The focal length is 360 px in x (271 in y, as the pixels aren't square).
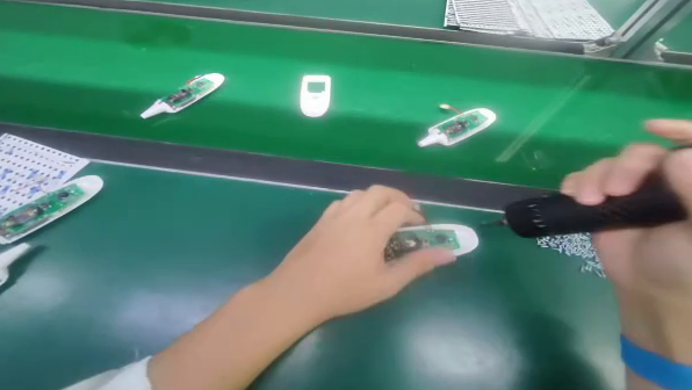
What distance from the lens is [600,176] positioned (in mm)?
207

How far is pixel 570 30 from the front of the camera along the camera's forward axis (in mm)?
511

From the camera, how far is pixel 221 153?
40.4cm

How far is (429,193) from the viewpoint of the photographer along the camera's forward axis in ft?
1.375

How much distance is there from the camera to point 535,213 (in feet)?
0.832

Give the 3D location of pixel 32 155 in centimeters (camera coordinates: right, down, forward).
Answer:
(-34.1, -5.8, 40.3)

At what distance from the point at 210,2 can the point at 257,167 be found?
0.548m

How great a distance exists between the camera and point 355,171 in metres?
0.400

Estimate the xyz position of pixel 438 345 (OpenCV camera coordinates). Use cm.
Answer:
(14.9, 30.0, 68.0)

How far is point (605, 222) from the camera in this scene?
22.6cm

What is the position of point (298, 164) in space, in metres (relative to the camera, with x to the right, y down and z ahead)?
(-0.052, -0.045, 0.397)

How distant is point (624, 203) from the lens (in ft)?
0.674

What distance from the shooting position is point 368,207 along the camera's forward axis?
305mm
